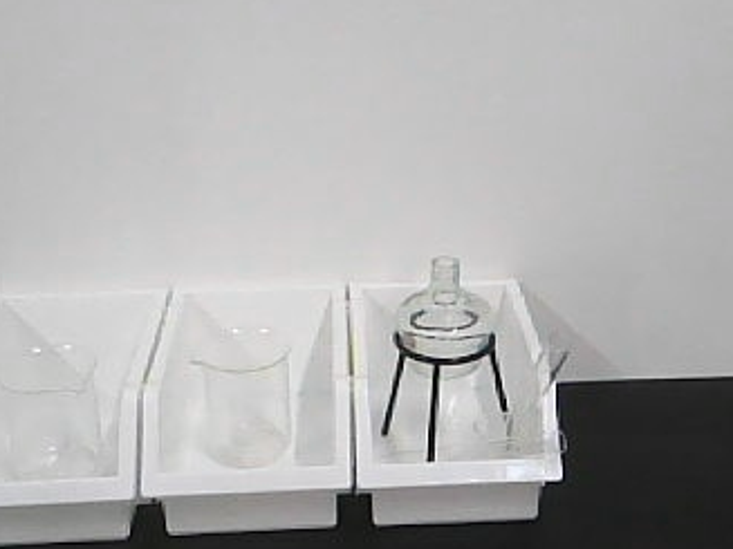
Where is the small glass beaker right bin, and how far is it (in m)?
(534, 399), 0.838 m
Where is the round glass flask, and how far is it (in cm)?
(433, 321), 88.8 cm
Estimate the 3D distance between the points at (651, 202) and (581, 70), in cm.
13.7
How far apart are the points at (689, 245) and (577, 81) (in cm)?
19.0
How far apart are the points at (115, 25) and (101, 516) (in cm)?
39.2
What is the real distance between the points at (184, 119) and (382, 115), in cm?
16.6
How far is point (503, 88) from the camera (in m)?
0.941
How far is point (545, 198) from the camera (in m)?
0.985
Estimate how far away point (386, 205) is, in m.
0.980
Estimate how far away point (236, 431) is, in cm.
95.6
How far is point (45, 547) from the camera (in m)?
0.842
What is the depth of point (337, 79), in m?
0.928
